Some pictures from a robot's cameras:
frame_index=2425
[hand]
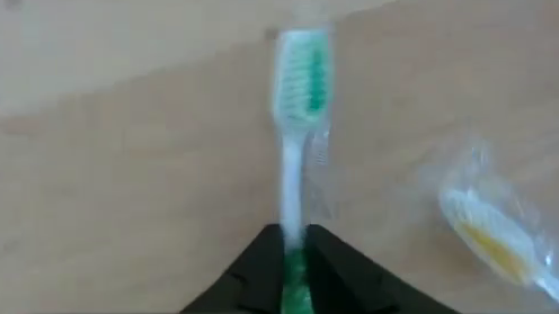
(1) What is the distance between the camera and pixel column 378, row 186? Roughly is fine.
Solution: Approx. 0.11 meters.
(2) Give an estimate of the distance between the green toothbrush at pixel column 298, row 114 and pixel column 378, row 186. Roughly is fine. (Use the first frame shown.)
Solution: Approx. 0.03 meters.
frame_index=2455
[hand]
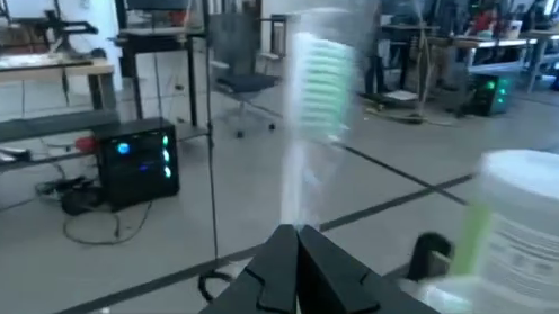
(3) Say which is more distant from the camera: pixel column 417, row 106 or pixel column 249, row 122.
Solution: Pixel column 417, row 106.
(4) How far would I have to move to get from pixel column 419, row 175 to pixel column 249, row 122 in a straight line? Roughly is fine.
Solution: Approx. 1.75 meters.
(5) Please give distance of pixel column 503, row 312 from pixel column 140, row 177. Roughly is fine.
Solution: Approx. 2.19 meters.
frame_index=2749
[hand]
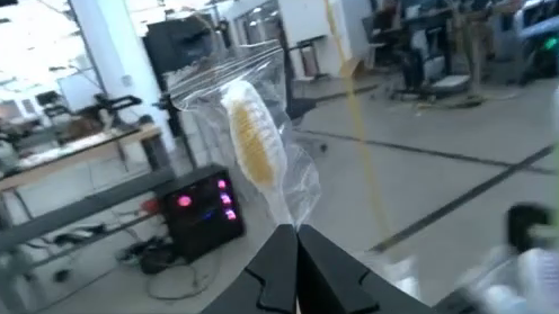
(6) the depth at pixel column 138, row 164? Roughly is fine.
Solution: Approx. 2.56 meters.
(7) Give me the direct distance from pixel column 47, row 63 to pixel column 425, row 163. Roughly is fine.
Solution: Approx. 3.29 meters.
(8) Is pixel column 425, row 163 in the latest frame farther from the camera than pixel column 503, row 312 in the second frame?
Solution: Yes.
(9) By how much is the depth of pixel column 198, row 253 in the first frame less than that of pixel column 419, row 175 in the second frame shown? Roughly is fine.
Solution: 2.74 meters.
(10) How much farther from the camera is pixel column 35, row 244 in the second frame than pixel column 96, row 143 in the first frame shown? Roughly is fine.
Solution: 1.72 meters.
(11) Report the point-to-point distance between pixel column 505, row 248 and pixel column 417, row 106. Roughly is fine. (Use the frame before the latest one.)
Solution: Approx. 4.38 meters.
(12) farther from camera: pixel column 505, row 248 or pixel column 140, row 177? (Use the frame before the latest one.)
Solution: Pixel column 140, row 177.
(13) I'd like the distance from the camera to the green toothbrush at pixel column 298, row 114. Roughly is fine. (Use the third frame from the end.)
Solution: Approx. 0.11 meters.
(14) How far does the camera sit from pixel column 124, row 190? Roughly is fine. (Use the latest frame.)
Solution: Approx. 2.25 meters.
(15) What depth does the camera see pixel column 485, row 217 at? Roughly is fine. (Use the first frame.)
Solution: Approx. 0.11 meters.
